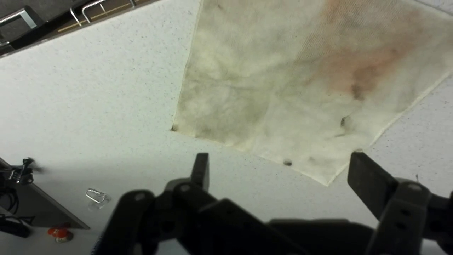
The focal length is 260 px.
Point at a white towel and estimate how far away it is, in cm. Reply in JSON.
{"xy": [309, 69], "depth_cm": 32.4}
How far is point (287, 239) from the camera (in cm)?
7.7
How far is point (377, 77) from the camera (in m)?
0.311
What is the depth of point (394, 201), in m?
0.098
